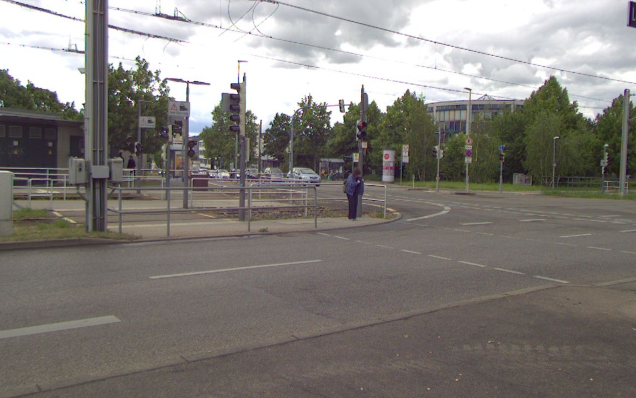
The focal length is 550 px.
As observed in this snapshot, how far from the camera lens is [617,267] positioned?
8.95 metres

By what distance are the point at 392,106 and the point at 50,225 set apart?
69.0 metres

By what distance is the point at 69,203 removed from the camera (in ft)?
52.8

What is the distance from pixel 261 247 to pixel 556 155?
175 feet

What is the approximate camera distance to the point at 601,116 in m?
71.1

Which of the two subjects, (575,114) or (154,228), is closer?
(154,228)

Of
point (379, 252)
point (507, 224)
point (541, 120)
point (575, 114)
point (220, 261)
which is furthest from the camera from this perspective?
point (575, 114)

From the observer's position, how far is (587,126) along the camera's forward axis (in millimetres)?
68556

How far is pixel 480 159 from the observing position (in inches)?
2194

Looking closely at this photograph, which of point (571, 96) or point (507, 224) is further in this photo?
point (571, 96)

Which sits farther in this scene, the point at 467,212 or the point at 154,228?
the point at 467,212

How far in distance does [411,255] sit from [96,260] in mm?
5088

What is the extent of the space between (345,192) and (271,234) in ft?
16.6

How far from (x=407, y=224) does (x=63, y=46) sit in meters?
14.9

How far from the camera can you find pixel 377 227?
13643 mm

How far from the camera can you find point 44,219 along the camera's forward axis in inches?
536

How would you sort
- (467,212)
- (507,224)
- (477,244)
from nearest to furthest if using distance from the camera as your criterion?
(477,244)
(507,224)
(467,212)

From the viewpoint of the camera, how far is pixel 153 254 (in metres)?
8.83

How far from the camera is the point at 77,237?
9718mm

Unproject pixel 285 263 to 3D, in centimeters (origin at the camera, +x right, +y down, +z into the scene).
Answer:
(-52, 93, 833)

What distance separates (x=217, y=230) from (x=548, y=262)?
6356 mm

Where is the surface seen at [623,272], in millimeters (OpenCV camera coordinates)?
(4384, 1011, 8391)

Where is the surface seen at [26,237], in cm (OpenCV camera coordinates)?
(-507, 66, 916)
